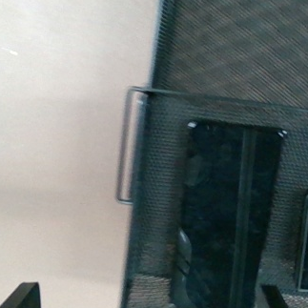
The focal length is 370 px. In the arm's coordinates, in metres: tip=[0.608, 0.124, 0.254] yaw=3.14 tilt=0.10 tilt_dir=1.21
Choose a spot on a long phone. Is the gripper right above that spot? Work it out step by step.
Long phone: pixel (228, 216)
Where the gripper would land: (166, 203)
Offset right in the picture: about 0.047 m
Offset up in the picture: about -0.009 m
Picture right, in the arm's axes = (cos(yaw), sin(yaw)) = (cos(3.14), sin(3.14)) = (-1.000, 0.002)
Picture up, in the arm's axes = (-sin(yaw), cos(yaw)) = (-0.002, -1.000)
Move = offset right * picture right + offset up * picture up = 0.047 * (-1.000, 0.002) + (-0.009) * (-0.002, -1.000) = (-0.047, 0.009) m
New position = tip + move = (0.608, 0.124) + (-0.047, 0.009) = (0.561, 0.133) m
Distance to move = sqrt((-0.047)^2 + 0.009^2) = 0.048 m
Lined up (within 0.02 m)? 0.048 >= 0.02, so no
